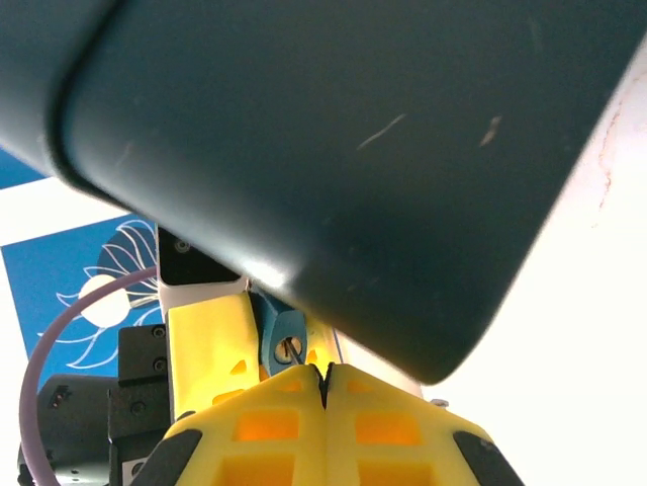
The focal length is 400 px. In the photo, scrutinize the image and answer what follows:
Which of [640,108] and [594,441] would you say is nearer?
[640,108]

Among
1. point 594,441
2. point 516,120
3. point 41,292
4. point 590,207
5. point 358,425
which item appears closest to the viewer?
point 516,120

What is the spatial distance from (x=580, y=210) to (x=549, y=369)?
0.317 feet

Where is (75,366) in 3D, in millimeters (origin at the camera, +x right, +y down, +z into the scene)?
(-486, 242, 776)

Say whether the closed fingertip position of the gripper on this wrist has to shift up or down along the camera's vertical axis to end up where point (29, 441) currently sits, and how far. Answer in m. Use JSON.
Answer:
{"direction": "down", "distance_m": 0.055}

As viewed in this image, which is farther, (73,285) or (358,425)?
(73,285)

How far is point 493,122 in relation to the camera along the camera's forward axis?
0.048m

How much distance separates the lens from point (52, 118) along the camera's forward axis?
0.197 ft

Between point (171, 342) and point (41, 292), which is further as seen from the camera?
point (41, 292)

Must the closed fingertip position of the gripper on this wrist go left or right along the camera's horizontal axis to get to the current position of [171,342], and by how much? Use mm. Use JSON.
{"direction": "left", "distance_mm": 48}

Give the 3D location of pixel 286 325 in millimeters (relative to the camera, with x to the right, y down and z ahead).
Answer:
(-10, 23, 109)

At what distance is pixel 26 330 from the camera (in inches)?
30.30

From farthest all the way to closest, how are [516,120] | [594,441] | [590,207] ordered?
[594,441] > [590,207] > [516,120]

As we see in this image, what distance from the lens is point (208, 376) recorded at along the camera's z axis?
0.373ft

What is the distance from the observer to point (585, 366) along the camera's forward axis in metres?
0.170

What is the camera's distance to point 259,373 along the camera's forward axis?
0.377 ft

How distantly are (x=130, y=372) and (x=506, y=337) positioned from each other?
0.706ft

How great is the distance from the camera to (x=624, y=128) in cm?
12.0

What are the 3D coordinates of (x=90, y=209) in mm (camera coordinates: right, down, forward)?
(-455, -67, 777)

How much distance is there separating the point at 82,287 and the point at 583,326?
84.4 cm

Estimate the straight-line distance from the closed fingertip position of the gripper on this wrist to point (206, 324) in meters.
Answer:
0.045

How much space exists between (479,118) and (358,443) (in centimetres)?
5.0

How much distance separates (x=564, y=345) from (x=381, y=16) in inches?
7.28

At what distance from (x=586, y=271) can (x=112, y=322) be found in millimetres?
821

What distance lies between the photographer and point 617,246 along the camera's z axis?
0.442ft

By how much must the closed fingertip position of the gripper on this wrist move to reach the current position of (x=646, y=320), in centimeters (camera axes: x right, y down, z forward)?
(10.5, -0.8, 3.5)

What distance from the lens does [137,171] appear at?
0.192ft
